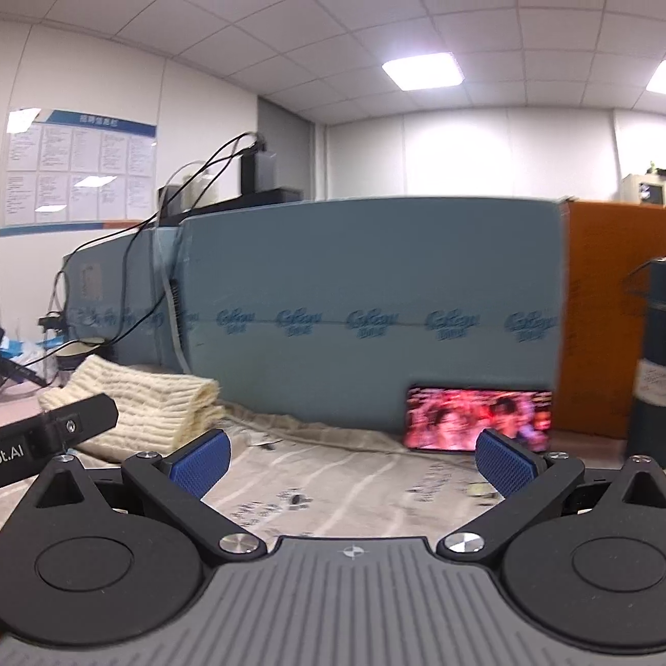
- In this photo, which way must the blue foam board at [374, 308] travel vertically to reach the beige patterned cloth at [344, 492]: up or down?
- Down
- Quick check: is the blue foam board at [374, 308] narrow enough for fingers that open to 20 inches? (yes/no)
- Yes
